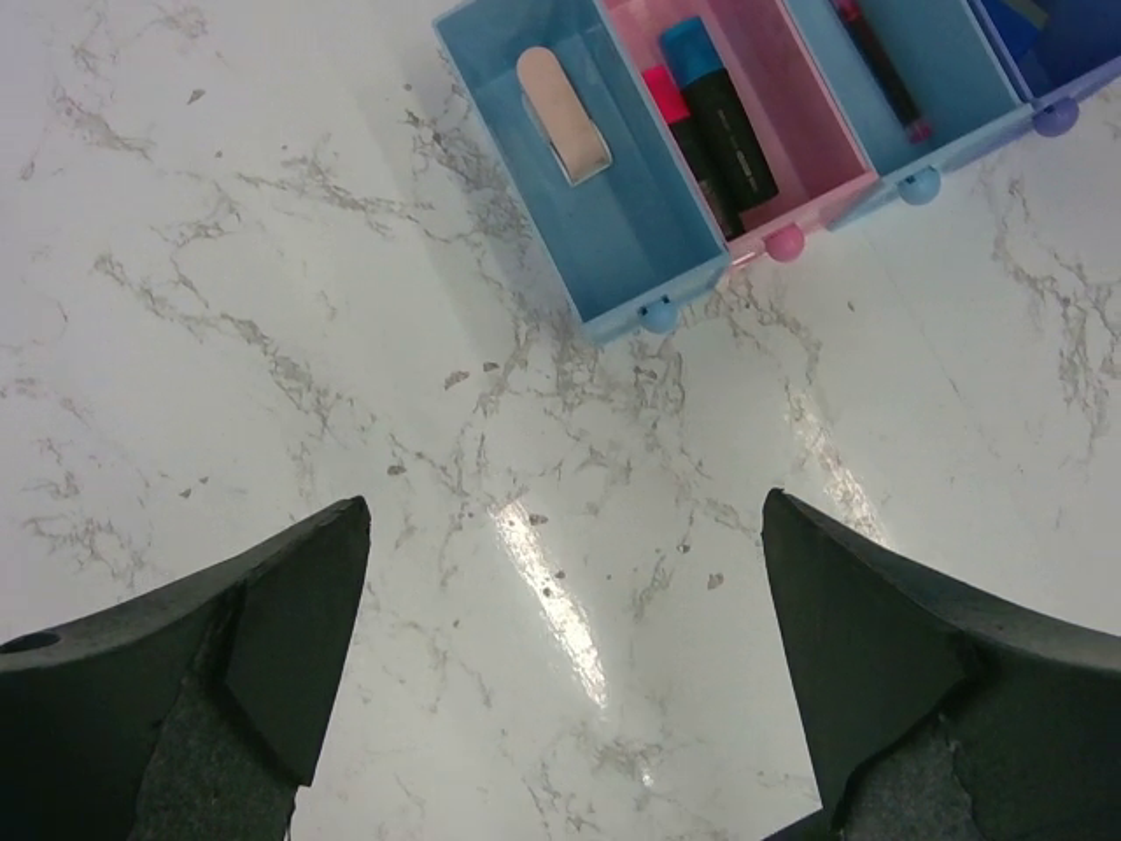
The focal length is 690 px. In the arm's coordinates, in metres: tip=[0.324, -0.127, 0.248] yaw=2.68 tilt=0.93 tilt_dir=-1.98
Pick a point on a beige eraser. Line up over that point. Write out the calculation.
Beige eraser: pixel (564, 114)
Going straight down, the gripper lands at: (600, 478)
Error right in the image ≈ -0.014 m
Error up in the image ≈ 0.186 m
Image right, in the arm's axes = (cos(yaw), sin(yaw)) = (cos(2.68), sin(2.68)) = (-0.895, 0.445)
Image up, in the arm's axes = (-sin(yaw), cos(yaw)) = (-0.445, -0.895)
Move = error right · image right + error up · image up = -0.014 · (-0.895, 0.445) + 0.186 · (-0.445, -0.895) = (-0.070, -0.173) m
New position = tip + move = (0.324, -0.127) + (-0.070, -0.173) = (0.254, -0.300) m
Length of the move = √((-0.070)² + (-0.173)²) = 0.187 m
Lined up before the move (within 0.02 m)? 0.187 ≥ 0.02, so no
